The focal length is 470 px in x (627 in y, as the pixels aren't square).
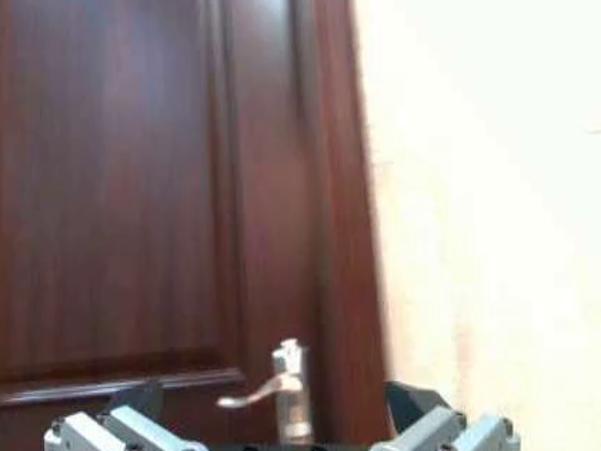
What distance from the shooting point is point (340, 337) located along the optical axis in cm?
59.7

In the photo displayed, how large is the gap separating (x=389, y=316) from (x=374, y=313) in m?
0.029

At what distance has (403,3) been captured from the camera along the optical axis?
0.694 m

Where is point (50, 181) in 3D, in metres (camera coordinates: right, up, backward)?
(-0.417, 0.056, -0.737)

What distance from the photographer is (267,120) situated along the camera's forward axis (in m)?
0.758

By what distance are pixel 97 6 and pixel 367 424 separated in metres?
0.680

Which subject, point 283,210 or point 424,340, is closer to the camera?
point 424,340

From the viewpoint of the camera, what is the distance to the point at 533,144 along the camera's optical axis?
660 millimetres

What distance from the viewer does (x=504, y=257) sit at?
0.633 meters

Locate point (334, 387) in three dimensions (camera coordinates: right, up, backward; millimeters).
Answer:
(46, -164, -630)

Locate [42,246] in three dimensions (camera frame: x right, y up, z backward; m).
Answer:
(-0.423, -0.025, -0.719)

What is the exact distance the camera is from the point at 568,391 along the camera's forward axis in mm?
605

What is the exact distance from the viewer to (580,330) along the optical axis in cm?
61.8

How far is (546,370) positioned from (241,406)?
0.403 m

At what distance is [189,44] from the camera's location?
77.9cm

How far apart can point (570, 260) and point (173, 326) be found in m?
0.554

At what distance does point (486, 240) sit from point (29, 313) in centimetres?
68.8

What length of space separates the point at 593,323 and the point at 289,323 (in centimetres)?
39.5

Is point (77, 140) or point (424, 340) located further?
point (77, 140)

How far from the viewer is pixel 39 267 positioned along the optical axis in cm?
71.3
